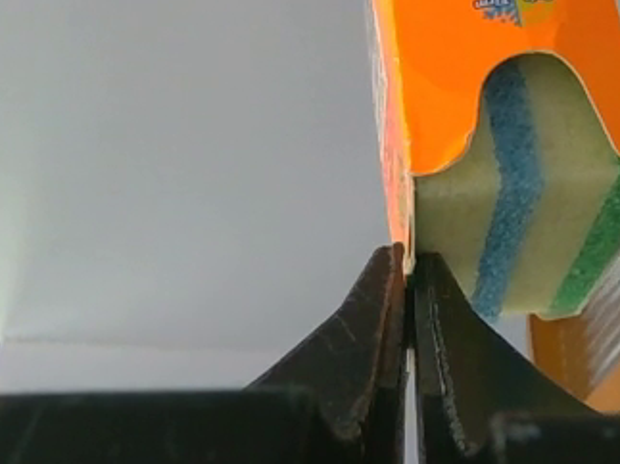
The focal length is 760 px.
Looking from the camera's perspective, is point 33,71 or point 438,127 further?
point 33,71

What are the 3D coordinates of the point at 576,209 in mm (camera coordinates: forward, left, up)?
(130, -47, 4)

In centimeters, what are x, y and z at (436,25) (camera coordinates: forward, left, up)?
(13.5, -2.3, 3.8)

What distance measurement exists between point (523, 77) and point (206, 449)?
0.11 meters

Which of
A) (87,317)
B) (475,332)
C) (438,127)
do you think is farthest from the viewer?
(87,317)

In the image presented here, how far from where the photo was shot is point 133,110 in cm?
60.4

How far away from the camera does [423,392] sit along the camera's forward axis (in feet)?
0.27

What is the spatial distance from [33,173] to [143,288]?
26.3 centimetres

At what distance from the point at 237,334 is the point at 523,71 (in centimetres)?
95.1

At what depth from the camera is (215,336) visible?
107.1 cm

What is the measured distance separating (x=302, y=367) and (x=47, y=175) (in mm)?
659

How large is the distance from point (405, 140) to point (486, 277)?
1.44 inches

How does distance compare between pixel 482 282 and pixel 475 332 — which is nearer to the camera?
pixel 475 332

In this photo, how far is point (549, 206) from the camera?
12.9 centimetres

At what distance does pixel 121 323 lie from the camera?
40.77 inches

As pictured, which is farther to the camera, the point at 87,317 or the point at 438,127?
the point at 87,317

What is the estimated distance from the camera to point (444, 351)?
0.09m

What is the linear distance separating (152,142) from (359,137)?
17.2 centimetres

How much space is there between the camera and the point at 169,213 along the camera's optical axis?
2.486 ft

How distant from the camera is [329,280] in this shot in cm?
88.7

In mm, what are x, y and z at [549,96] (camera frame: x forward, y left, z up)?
(131, -43, 24)

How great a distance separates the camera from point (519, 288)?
152mm

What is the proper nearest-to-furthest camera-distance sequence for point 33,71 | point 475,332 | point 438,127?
point 475,332 < point 438,127 < point 33,71
